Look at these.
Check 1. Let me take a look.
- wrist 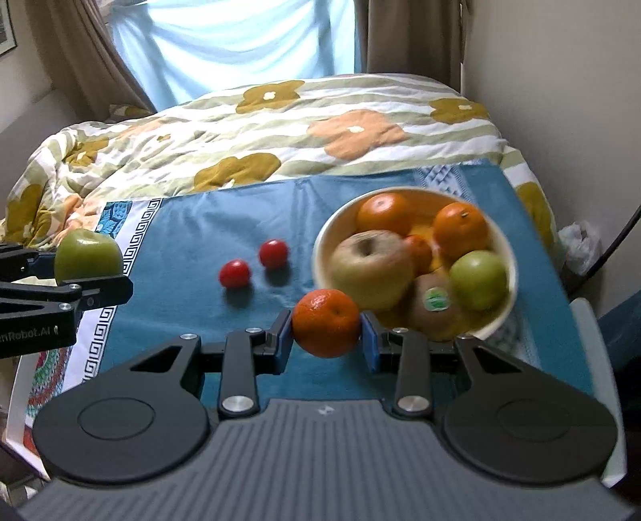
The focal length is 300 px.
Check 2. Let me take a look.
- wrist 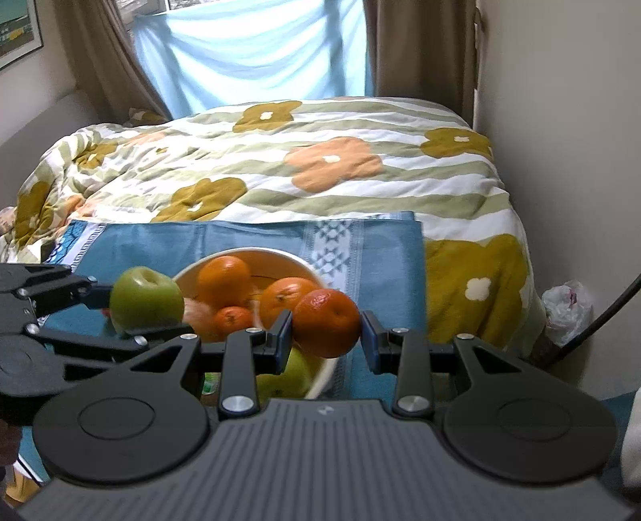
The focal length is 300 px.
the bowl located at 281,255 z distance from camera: 31 cm.
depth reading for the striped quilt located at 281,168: 84 cm.
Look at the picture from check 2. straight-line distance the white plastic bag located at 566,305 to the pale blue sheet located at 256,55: 166 cm.
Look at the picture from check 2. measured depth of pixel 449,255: 56 cm.
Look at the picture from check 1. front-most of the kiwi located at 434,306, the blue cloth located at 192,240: The kiwi.
